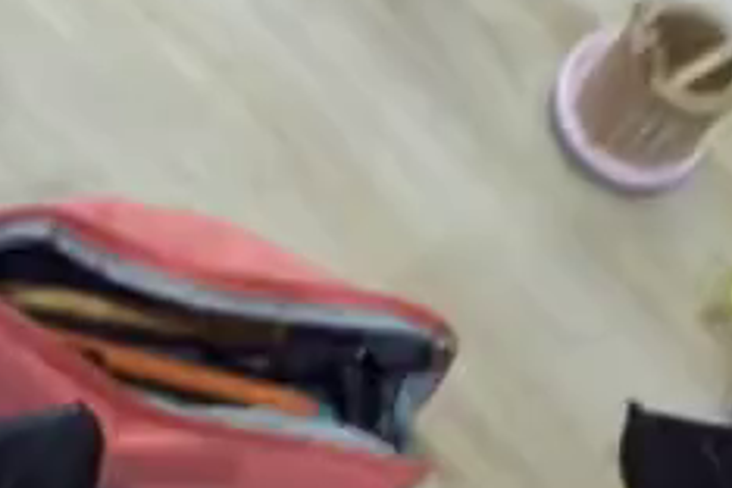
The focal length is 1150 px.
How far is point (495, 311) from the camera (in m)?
0.516
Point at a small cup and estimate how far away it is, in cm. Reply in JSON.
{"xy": [639, 120], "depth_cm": 50.4}
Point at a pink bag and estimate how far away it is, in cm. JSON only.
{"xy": [258, 370], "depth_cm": 42.1}
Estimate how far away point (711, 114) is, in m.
0.488
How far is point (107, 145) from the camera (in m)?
0.491
